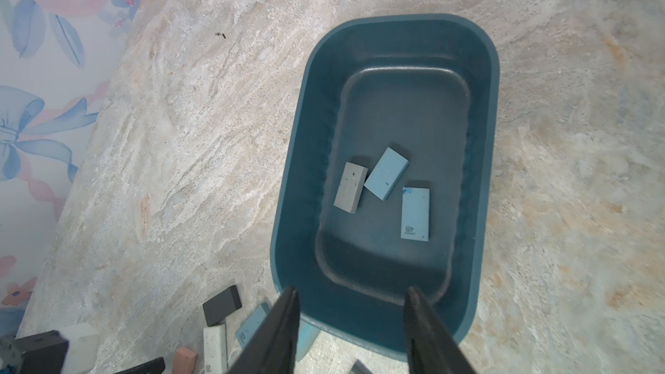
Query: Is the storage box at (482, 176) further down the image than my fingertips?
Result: No.
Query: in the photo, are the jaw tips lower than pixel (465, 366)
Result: No.
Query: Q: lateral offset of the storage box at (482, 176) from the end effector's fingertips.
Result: 8.8 centimetres to the right.
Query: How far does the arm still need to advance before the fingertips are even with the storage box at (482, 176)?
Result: Roughly 9.6 centimetres.
